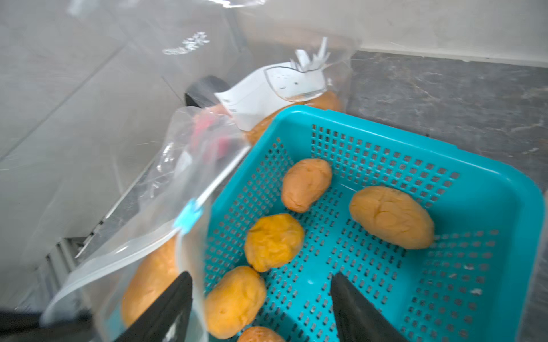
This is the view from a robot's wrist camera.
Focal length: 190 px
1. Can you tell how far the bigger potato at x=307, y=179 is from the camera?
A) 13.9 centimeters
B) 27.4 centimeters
B) 27.4 centimeters
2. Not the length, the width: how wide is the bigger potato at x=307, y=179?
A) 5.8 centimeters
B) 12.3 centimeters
A) 5.8 centimeters
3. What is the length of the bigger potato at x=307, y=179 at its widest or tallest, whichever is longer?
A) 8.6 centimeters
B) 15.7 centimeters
A) 8.6 centimeters
